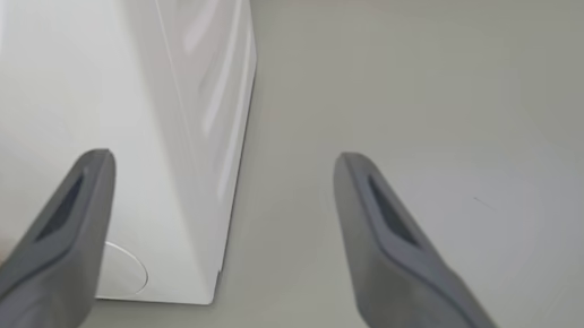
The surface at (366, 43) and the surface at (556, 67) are 264 mm apart.
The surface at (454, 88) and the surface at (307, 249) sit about 336 mm from each other.
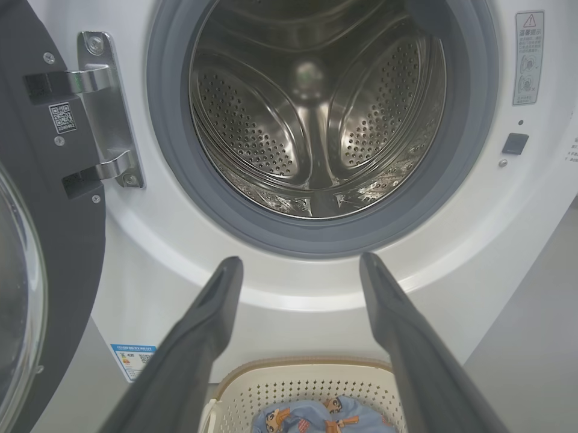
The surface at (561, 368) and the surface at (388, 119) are 647 mm apart.
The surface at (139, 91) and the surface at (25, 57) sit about 85 mm from each other.
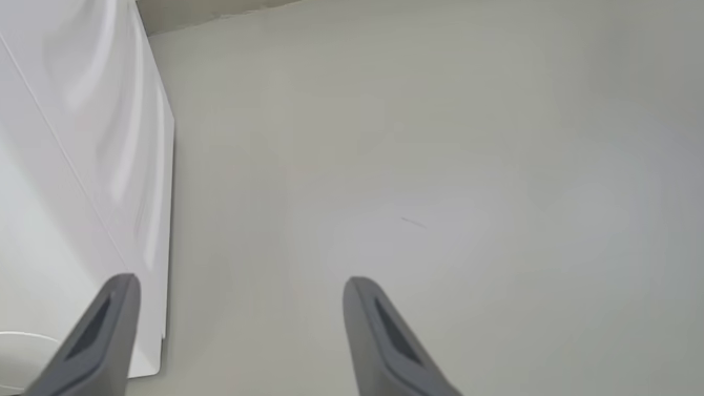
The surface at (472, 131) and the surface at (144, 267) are 455 mm apart.
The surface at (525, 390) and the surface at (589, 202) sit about 246 mm from each other.
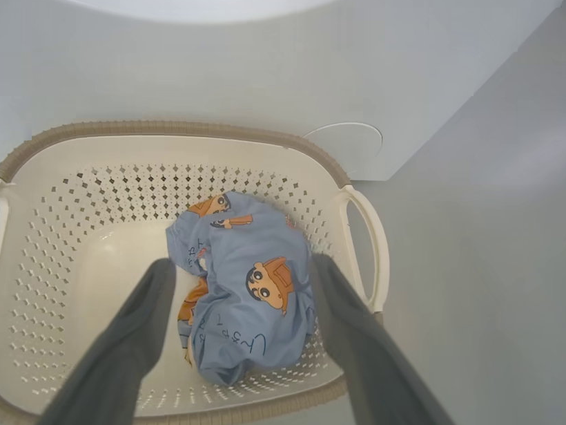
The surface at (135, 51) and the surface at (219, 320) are 226 mm apart.
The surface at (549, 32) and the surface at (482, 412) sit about 1009 mm from each other.
